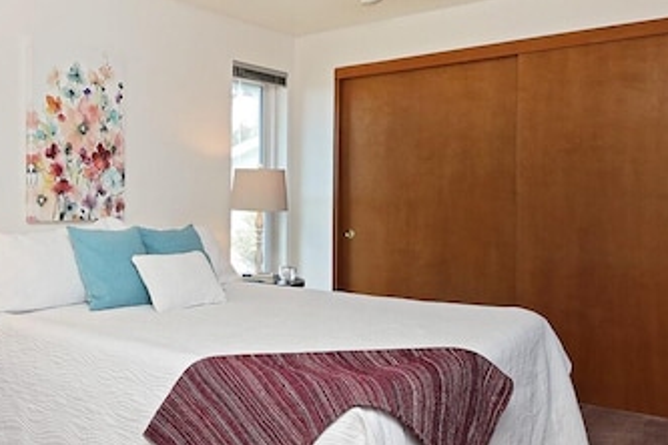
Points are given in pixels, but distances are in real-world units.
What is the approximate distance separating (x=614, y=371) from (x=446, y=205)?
1325 millimetres

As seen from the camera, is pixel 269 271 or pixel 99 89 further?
pixel 269 271

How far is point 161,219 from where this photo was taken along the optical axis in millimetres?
4050

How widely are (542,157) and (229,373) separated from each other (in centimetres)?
284

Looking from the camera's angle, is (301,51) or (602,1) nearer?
(602,1)

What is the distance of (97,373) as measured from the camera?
90.4 inches

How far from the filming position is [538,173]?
4.37 metres

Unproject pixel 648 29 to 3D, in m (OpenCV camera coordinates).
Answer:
(1.59, -1.00, 4.01)

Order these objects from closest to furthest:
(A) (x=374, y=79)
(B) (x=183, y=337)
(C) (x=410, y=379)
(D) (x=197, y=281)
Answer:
(C) (x=410, y=379), (B) (x=183, y=337), (D) (x=197, y=281), (A) (x=374, y=79)

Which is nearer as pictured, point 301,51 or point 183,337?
point 183,337

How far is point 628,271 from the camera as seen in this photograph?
4.12 meters

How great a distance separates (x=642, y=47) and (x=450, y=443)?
9.21 ft

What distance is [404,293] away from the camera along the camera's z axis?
486 cm

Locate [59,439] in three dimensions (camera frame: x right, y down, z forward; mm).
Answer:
(-944, 750, 2391)

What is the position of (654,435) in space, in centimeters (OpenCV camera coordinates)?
(149, 101, 371)

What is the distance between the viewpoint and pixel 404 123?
15.9ft

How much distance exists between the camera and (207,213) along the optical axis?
14.4 ft

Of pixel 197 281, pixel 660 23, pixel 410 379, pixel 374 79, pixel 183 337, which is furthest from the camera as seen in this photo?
pixel 374 79

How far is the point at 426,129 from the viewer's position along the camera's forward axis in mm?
4768

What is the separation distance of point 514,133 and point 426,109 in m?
0.59

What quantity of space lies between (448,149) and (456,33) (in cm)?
71

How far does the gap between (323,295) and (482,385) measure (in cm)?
135

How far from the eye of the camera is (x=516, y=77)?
4440mm
